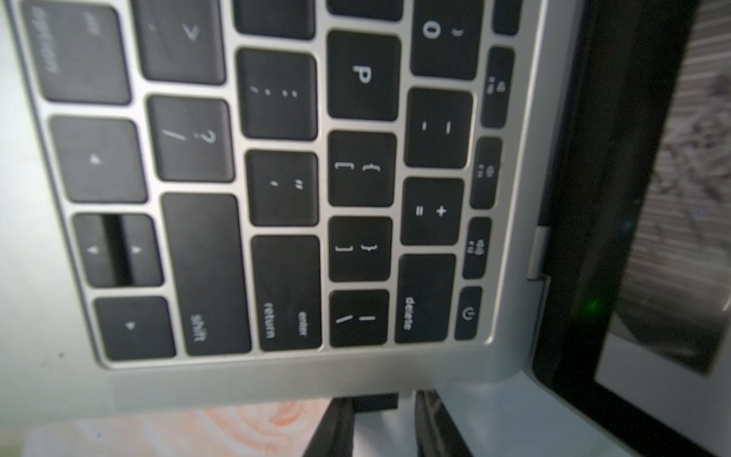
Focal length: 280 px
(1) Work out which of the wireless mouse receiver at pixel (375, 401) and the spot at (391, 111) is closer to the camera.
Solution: The spot at (391, 111).
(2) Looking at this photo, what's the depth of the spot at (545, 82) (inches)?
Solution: 2.7 inches.
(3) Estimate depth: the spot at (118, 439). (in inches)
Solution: 3.4 inches.
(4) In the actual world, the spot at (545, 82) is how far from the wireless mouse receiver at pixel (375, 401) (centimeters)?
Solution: 9.6 centimeters.
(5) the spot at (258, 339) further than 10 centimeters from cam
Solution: No.
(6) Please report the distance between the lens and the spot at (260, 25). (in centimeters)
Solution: 5.7 centimeters.
